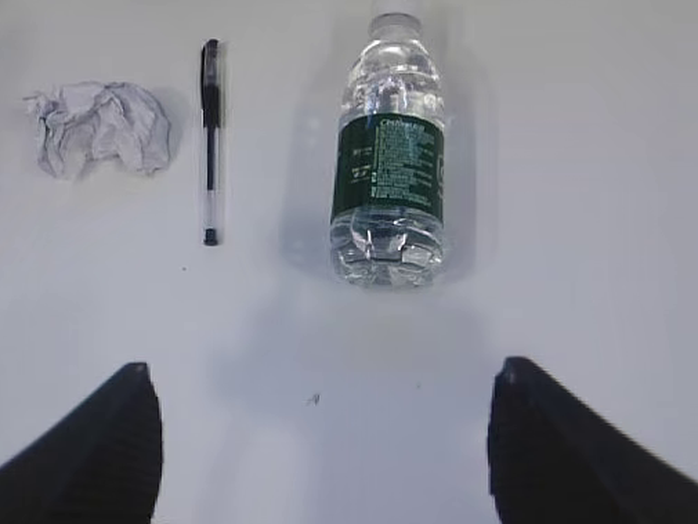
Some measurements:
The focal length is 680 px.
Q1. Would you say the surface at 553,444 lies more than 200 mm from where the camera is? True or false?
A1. false

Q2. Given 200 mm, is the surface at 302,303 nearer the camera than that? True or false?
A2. false

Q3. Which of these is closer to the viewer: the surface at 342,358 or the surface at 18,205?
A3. It's the surface at 342,358.

